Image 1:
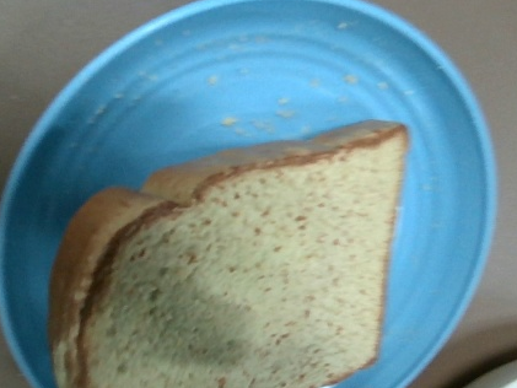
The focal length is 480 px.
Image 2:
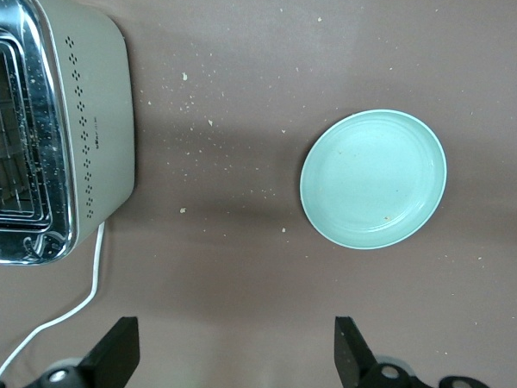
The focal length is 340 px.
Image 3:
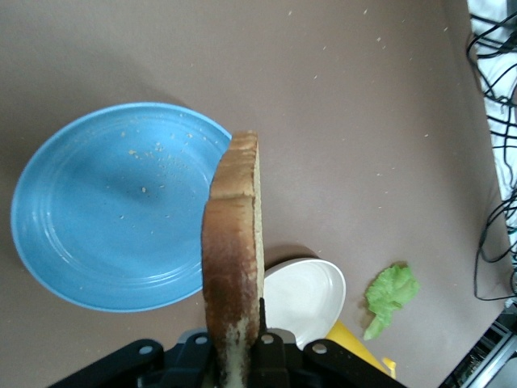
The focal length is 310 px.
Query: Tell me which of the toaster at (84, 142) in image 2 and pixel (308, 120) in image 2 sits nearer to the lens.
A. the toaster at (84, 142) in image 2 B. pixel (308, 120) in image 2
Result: A
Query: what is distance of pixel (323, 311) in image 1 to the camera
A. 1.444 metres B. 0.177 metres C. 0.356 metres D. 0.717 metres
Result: B
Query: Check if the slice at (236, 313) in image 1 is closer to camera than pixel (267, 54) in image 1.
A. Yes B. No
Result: A
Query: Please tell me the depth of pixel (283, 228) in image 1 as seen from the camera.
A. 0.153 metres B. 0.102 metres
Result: A
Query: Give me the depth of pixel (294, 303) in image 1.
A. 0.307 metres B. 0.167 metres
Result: B
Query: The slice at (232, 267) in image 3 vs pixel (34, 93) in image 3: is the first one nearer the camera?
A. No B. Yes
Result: B
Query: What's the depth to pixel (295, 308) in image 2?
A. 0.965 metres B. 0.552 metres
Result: B
